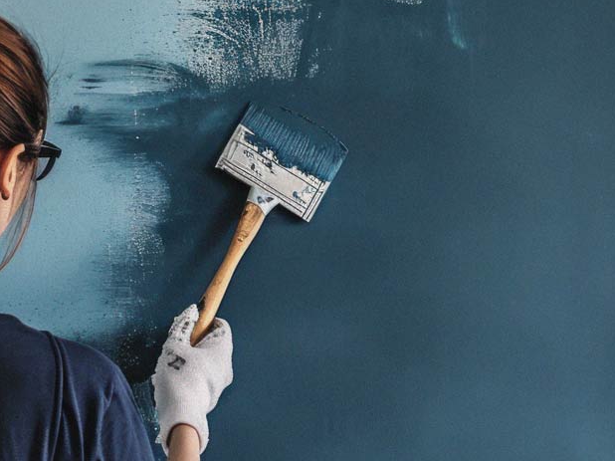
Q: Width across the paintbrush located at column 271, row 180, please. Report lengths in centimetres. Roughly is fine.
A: Just about 12 centimetres.
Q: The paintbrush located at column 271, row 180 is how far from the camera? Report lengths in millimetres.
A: About 1332 millimetres.
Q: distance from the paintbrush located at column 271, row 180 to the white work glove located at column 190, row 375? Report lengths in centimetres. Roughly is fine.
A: Straight line: 24 centimetres.
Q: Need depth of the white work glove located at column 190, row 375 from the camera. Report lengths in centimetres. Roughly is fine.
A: The white work glove located at column 190, row 375 sits about 126 centimetres away.
